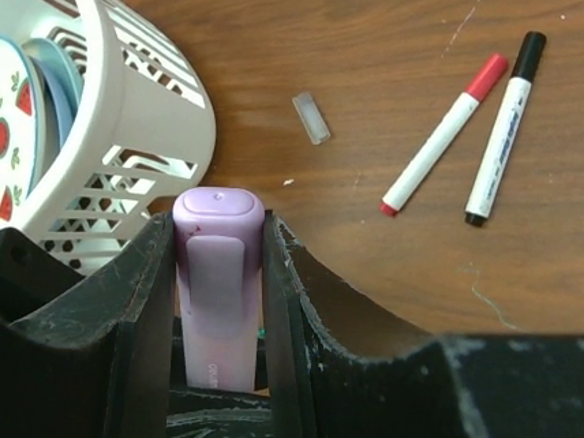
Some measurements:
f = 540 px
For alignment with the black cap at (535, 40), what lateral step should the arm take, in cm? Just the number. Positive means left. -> -18.9
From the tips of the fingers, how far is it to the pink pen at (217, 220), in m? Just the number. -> 0.017
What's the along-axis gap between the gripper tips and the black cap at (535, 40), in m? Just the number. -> 0.181
